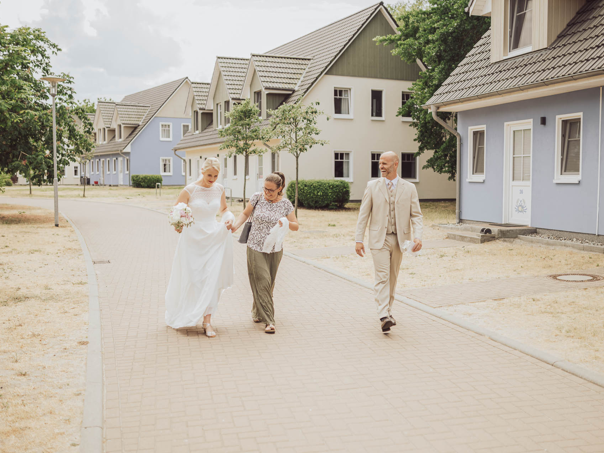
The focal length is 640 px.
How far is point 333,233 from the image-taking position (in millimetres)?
18258

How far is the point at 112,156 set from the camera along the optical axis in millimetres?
58615

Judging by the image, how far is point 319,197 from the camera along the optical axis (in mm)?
27281

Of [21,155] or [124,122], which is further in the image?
[124,122]

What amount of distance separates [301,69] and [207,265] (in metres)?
25.8

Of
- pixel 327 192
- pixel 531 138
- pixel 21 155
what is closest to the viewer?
pixel 531 138

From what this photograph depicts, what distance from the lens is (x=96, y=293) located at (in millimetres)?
9484

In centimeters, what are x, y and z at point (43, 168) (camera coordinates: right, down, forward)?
(-893, -202, 2218)

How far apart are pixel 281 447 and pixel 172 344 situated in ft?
9.35

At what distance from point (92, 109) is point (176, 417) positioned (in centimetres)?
2588

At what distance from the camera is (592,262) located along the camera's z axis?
12.1m

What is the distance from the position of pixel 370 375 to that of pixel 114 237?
44.1 feet

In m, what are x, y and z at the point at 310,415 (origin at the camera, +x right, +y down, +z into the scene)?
(0.07, 1.40, 4.75)

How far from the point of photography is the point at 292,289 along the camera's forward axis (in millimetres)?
9982

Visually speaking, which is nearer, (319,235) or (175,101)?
(319,235)

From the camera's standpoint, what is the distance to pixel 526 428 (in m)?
4.50

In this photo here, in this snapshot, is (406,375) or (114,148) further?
(114,148)

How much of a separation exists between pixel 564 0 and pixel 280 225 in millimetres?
11309

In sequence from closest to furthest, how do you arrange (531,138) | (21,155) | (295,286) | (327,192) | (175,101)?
(295,286), (531,138), (21,155), (327,192), (175,101)

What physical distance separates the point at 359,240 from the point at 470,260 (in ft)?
20.0

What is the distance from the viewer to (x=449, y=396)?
514 centimetres

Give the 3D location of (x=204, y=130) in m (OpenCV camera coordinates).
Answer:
(-6.05, -5.90, 39.61)

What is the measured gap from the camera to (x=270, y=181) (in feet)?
24.2
